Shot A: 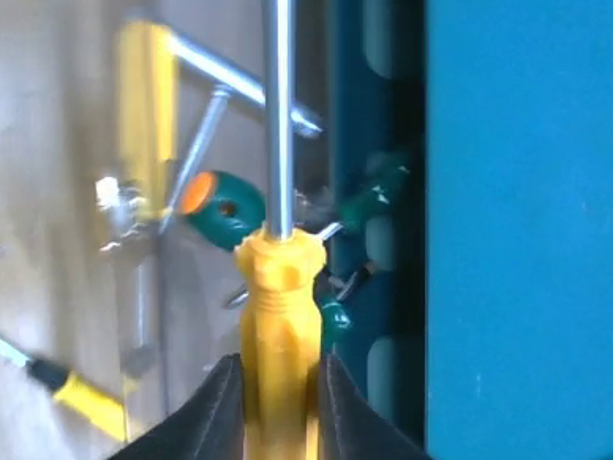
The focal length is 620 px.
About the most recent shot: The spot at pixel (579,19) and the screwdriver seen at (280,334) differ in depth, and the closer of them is the screwdriver seen at (280,334).
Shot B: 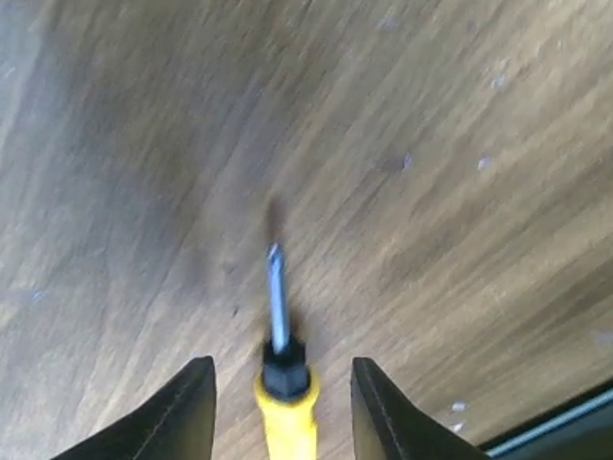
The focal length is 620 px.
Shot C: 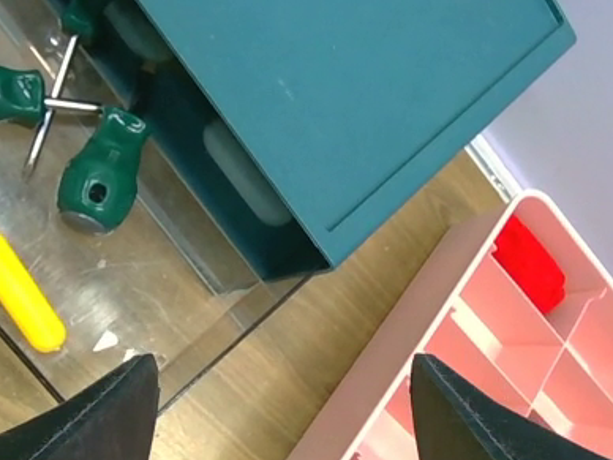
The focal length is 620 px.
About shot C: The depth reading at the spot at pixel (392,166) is 30.7 cm.
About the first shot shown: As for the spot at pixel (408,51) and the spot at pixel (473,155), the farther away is the spot at pixel (408,51).
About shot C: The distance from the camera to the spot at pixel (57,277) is 37.4 cm.
